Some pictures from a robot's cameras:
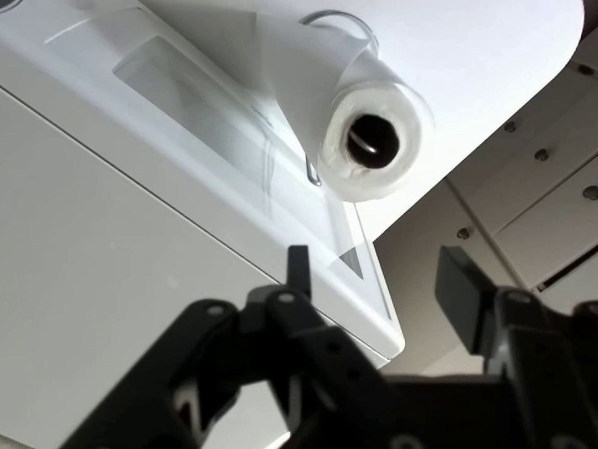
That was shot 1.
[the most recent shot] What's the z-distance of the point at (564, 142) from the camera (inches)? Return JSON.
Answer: {"value_in": 42.9}
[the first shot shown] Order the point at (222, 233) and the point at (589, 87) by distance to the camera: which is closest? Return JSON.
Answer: {"value": "point at (222, 233)"}
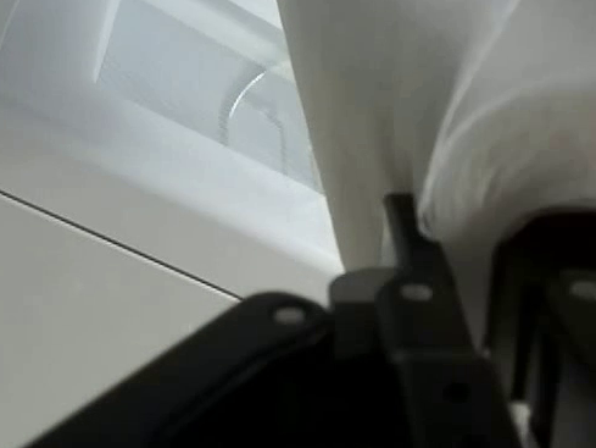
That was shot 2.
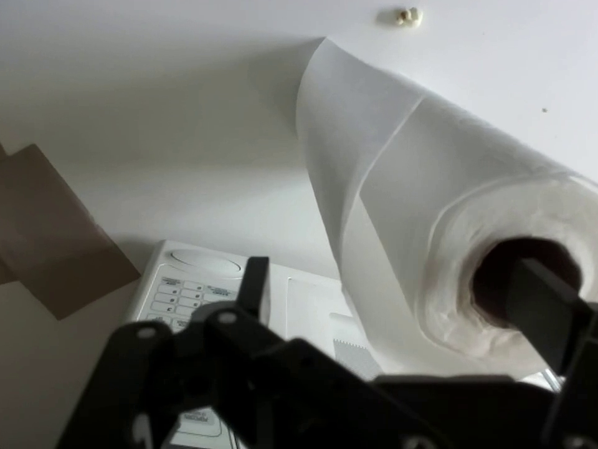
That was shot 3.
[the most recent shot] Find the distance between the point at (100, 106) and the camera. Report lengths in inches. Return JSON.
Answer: {"value_in": 15.7}
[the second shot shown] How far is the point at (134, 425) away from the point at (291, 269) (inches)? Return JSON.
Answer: {"value_in": 11.8}
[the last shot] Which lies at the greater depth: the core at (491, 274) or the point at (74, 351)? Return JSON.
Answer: {"value": "point at (74, 351)"}
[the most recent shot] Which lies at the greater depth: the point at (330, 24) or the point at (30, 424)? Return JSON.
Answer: {"value": "point at (30, 424)"}
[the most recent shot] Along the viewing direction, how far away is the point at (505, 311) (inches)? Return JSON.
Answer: {"value_in": 6.9}
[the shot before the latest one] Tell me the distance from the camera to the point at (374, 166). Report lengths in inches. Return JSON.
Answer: {"value_in": 7.2}
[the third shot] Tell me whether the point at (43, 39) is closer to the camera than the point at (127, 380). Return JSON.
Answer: {"value": false}
